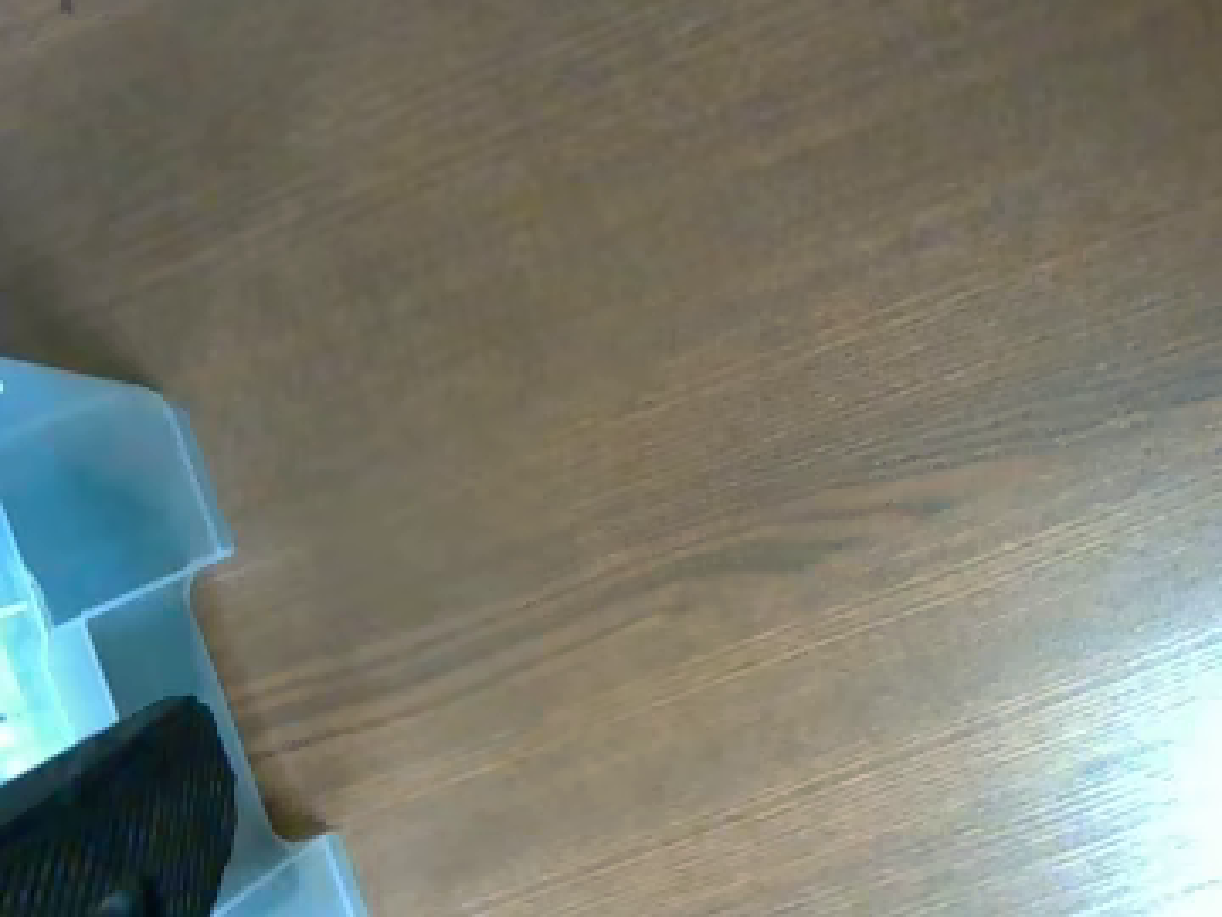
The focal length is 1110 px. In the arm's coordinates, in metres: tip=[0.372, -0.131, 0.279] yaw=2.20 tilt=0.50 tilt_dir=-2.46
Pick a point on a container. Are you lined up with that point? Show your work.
Container: pixel (56, 456)
Spot straight below the gripper: (774, 513)
Error right in the picture: about -0.194 m
Error up in the picture: about 0.019 m
Picture right, in the arm's axes = (cos(yaw), sin(yaw)) = (cos(2.20), sin(2.20)) = (-0.589, 0.808)
Picture up, in the arm's axes = (-sin(yaw), cos(yaw)) = (-0.808, -0.589)
Move = error right * picture right + error up * picture up = -0.194 * (-0.589, 0.808) + 0.019 * (-0.808, -0.589) = (0.099, -0.168) m
Goal = tip + move = (0.372, -0.131) + (0.099, -0.168) = (0.471, -0.299) m
Length of the move = sqrt(0.099^2 + (-0.168)^2) = 0.195 m
Lined up (within 0.02 m)? 0.195 >= 0.02, so no
